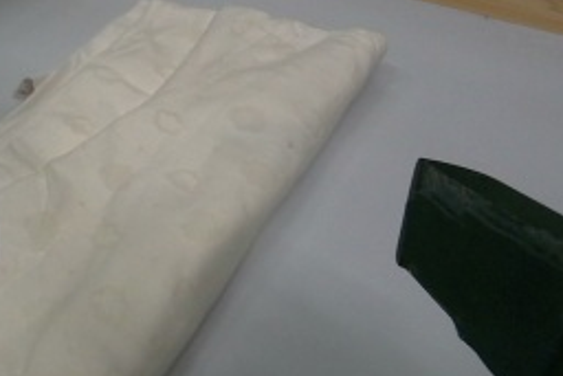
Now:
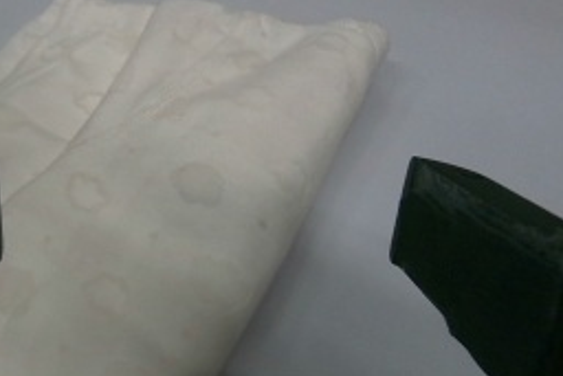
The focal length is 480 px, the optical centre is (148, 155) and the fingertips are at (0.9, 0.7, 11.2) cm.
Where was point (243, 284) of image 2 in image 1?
[275, 177]
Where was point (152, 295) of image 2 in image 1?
[215, 180]
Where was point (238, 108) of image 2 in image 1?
[277, 76]
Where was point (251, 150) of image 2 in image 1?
[285, 100]
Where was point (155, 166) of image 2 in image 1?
[217, 107]
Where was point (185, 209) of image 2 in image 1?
[238, 133]
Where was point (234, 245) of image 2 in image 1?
[271, 154]
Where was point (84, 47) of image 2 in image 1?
[163, 34]
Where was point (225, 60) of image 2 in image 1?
[268, 48]
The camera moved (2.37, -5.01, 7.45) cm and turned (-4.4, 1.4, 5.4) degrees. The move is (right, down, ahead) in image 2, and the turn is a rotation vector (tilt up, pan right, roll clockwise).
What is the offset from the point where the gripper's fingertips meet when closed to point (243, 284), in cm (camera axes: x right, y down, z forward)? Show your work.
In image 1: (275, 177)
Lens distortion: small
With the camera's turn undone = (275, 177) rotated by (4.4, -1.4, -5.4) degrees = (262, 129)
Disparity in y = 129 − 284 = -155 px
Pixels from centre = 129 − 155 = -26 px
Depth = (focal length × move down − pixels from centre × move ahead) ÷ disparity = (480 × (-5.01) − (-26) × 7.45) ÷ (-155) = (-2404.8 − (-193.7)) ÷ (-155) = -2211.1 ÷ (-155) = 14.3 cm
Right of the camera = (x − centre x) × depth ÷ focal length = (243 − 148) × 14.3 ÷ 480 = 2.8 cm
Down from the camera = (y − centre y) × depth ÷ focal length = (284 − 155) × 14.3 ÷ 480 = 3.8 cm
From the fingertips = (right, down, depth) − fingertips = (2.8, 3.8, 14.3) − (0.9, 0.7, 11.2) = (1.9, 3.1, 3.1) cm
Between the fingers? no
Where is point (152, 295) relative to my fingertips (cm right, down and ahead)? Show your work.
In image 1: (215, 180)
Lens distortion: small
With the camera's turn undone = (215, 180) rotated by (4.4, -1.4, -5.4) degrees = (203, 137)
Disparity in y = 137 − 295 = -158 px
Pixels from centre = 137 − 155 = -18 px
Depth = (focal length × move down − pixels from centre × move ahead) ÷ disparity = (480 × (-5.01) − (-18) × 7.45) ÷ (-158) = (-2404.8 − (-134.1)) ÷ (-158) = -2270.7 ÷ (-158) = 14.4 cm
Right of the camera = (x − centre x) × depth ÷ focal length = (152 − 148) × 14.4 ÷ 480 = 0.1 cm
Down from the camera = (y − centre y) × depth ÷ focal length = (295 − 155) × 14.4 ÷ 480 = 4.2 cm
From the fingertips = (right, down, depth) − fingertips = (0.1, 4.2, 14.4) − (0.9, 0.7, 11.2) = (-0.8, 3.5, 3.2) cm
Between the fingers? no
